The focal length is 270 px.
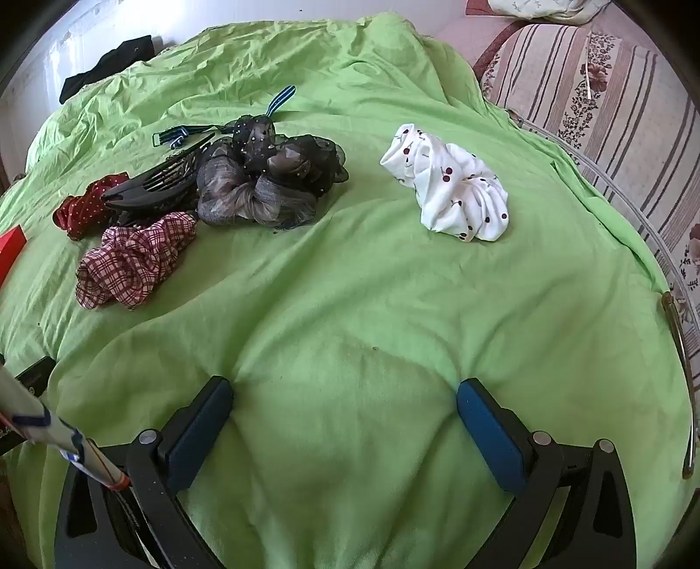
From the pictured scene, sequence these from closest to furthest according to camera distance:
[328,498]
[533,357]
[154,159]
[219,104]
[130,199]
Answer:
[328,498], [533,357], [130,199], [154,159], [219,104]

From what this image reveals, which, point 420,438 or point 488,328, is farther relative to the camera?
point 488,328

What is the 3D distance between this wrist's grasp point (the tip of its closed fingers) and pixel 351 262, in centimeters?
5.6

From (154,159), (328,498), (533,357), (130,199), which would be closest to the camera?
(328,498)

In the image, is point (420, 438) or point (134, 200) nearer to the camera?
point (420, 438)

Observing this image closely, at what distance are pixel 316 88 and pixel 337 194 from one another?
31.3 cm

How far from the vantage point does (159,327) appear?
0.10 meters

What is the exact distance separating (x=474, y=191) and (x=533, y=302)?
73 millimetres

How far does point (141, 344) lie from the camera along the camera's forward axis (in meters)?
0.09

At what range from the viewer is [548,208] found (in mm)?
183

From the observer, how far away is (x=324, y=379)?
95 millimetres

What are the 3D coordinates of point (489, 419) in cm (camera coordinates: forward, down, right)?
(7.2, 3.8, 4.7)

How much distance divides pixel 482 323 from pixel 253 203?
0.14 metres

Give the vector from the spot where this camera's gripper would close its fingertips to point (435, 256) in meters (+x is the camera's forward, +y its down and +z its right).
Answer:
(0.008, -0.061, 0.047)

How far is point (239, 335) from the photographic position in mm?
104

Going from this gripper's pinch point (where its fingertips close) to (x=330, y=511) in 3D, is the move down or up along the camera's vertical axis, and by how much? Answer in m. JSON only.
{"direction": "down", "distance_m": 0.028}

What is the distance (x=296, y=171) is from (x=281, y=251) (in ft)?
0.14

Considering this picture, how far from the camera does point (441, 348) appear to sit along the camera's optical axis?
105mm

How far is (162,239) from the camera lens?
0.12 metres

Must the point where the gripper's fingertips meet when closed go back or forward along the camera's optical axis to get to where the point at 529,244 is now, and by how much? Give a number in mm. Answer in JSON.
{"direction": "forward", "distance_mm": 22}

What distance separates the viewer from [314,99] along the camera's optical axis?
31.5 cm

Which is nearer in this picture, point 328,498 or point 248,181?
point 328,498

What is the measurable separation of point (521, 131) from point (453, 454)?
459 millimetres

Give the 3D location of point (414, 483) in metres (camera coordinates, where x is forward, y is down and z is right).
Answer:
(0.071, 0.059, 0.022)

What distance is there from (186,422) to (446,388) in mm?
92

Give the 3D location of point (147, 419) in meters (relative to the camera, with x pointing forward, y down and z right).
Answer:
(0.077, 0.046, -0.078)

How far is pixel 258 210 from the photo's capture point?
141 millimetres
